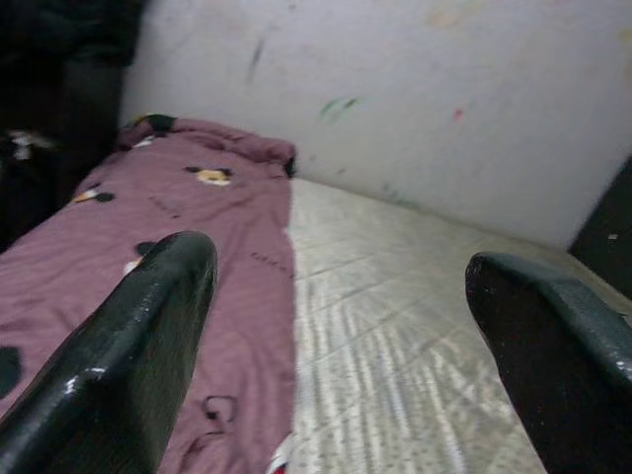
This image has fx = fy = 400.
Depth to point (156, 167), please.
Estimated at 42.6in.
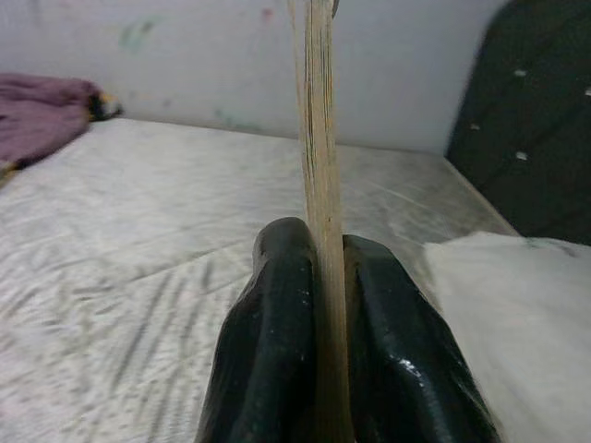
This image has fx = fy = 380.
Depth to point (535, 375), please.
Estimated at 17.5in.
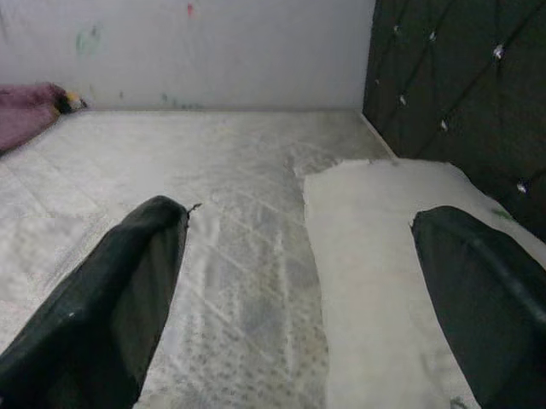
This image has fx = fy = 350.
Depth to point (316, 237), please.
Estimated at 26.0in.
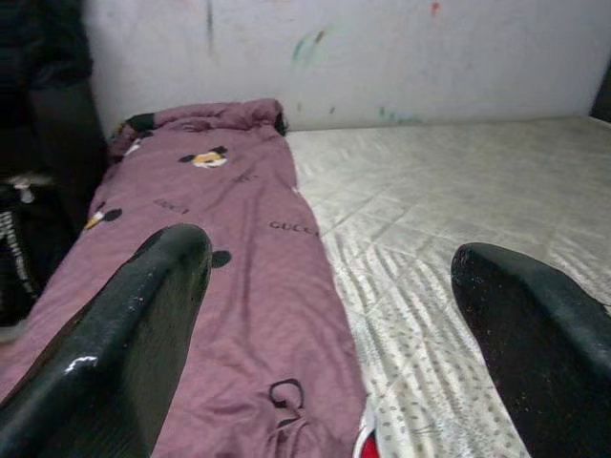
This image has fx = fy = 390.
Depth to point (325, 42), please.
Estimated at 50.6in.
